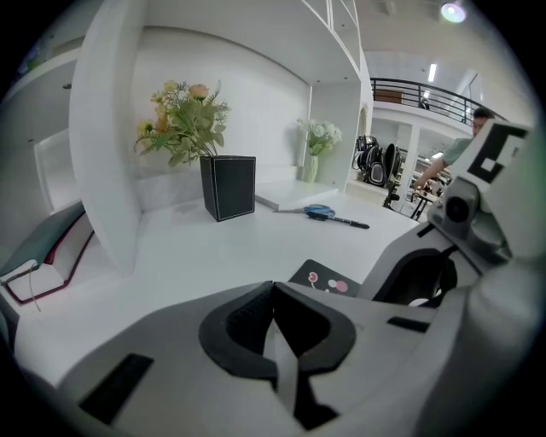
Please tell me the depth of the scissors at <317, 211> as seen from the camera.
Answer: 30.6 centimeters.
Estimate how far from the lens the point at <365, 253> is.
Answer: 18.7 centimeters.
How far off is the notebook at <328, 281> from whoever took this picture?
Answer: 13.0 centimeters.
What's the front-to-back distance from the point at <384, 261> to the point at <252, 196>, relative to the camera?
Answer: 18.2 centimeters.
How far off is the point at <255, 119> from whoever took this picture?
Answer: 38.0 centimeters.
how far apart the point at <264, 294> and the point at <255, 119>
Answer: 50.1 centimeters.
So is the point at <235, 216> further from the camera than 57 centimeters, would you say? (Y/N)
Answer: N.
